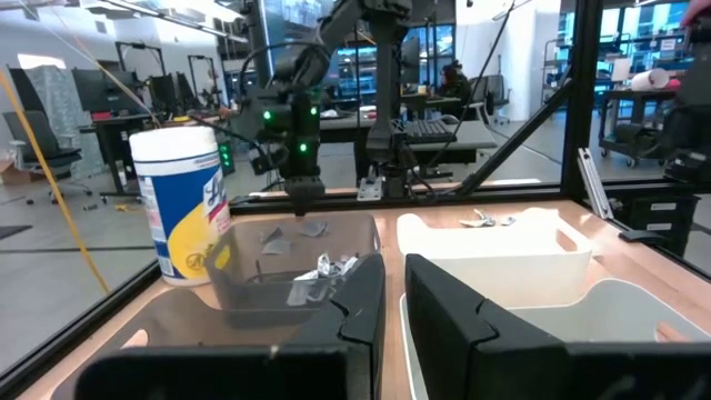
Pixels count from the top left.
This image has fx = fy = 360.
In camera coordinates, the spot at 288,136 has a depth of 21.2 inches.
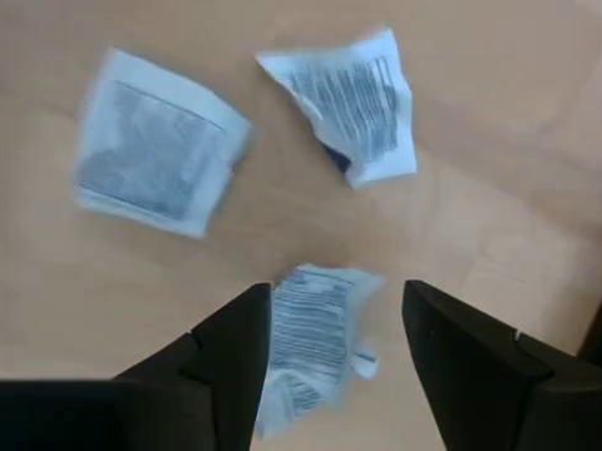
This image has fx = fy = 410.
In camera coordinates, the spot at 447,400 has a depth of 3.2 inches.
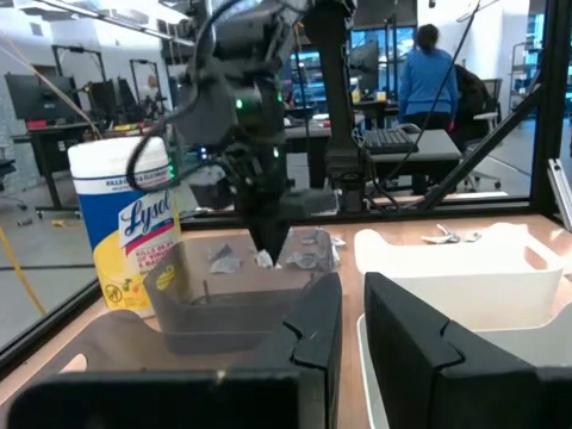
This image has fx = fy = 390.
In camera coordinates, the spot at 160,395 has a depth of 1.4 inches.
